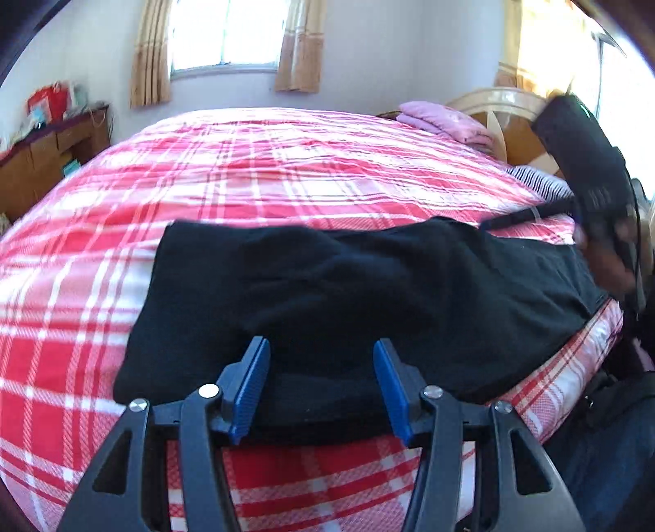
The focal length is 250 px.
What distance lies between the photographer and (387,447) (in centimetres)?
10.4

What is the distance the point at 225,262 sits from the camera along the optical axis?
13.4cm

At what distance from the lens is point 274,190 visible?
0.270 meters

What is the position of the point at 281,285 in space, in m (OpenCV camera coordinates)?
(-0.020, 0.003, 0.134)

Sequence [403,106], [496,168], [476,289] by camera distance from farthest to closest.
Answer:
[403,106]
[496,168]
[476,289]

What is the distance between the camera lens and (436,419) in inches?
2.37

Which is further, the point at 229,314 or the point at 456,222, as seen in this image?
the point at 456,222

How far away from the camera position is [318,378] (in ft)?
0.368

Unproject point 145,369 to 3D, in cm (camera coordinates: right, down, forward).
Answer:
(-7.7, 4.0, 8.6)

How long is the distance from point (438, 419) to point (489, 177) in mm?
801

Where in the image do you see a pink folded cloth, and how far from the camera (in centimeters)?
[442,122], 107.3 centimeters

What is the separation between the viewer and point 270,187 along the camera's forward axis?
27.4 cm

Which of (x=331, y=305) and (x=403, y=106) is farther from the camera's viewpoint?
(x=403, y=106)

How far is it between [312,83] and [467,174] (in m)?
1.817

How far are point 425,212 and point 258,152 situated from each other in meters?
0.290

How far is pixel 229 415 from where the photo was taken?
6.7 cm

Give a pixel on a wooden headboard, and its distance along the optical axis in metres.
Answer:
(503, 119), 0.997 metres

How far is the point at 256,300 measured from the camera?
0.410ft

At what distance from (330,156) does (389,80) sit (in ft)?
7.440

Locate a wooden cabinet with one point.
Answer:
[44, 155]
